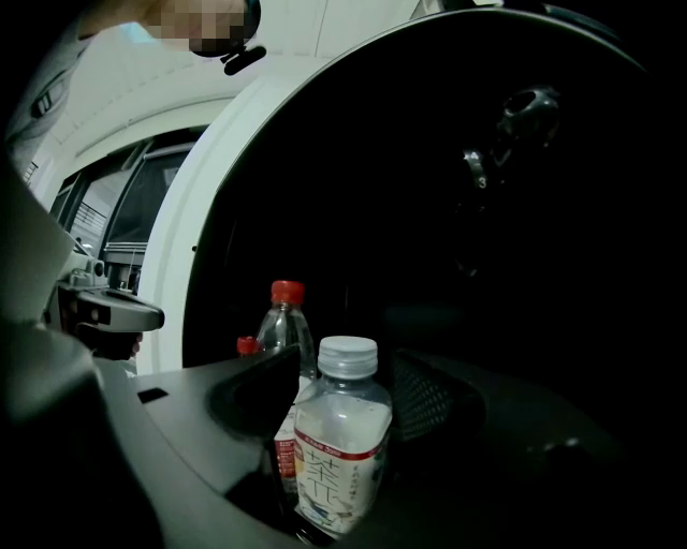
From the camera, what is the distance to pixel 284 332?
13.5cm

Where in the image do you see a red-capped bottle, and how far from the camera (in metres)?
(282, 326), 0.136 metres

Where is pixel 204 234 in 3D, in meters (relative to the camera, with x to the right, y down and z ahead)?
(-0.186, -0.051, 0.175)

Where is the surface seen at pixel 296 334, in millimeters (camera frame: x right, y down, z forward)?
(-41, 55, 136)

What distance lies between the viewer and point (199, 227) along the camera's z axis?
1.432 feet

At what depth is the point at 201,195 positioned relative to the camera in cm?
45.8

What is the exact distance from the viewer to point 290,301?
5.71 inches

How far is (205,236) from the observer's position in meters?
0.177

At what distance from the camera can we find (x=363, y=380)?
8.8cm

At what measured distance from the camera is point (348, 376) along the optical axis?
0.086m

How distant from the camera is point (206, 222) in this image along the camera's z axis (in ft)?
0.581

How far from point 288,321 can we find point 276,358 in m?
0.071

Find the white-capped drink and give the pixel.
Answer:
[340,449]
